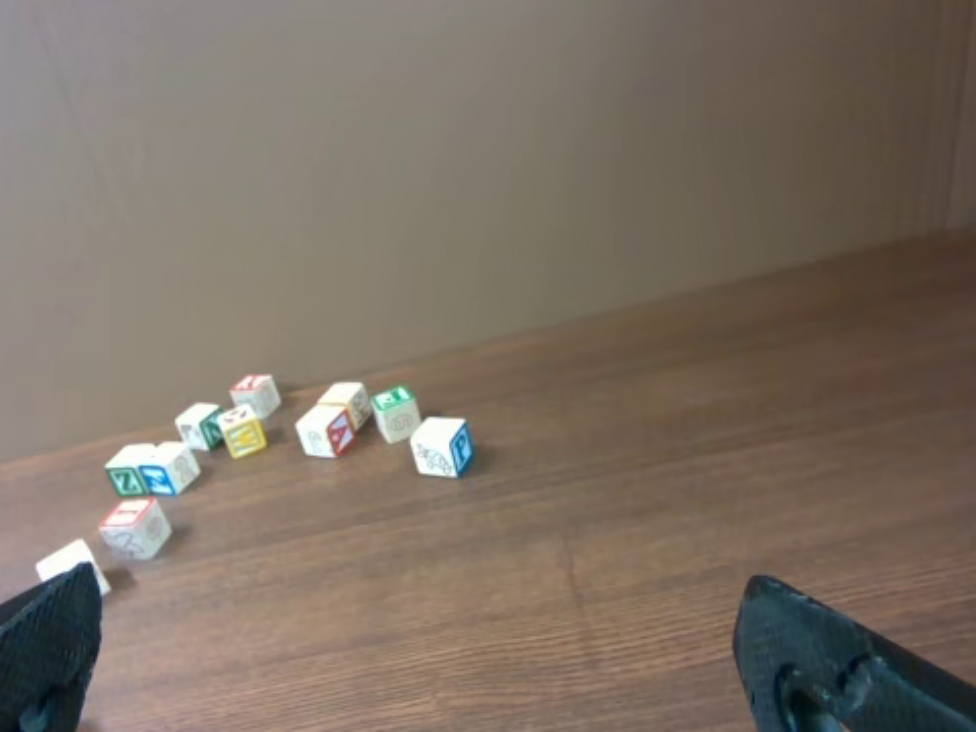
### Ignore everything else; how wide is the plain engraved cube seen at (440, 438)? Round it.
4 cm

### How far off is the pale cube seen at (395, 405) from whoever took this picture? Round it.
51 cm

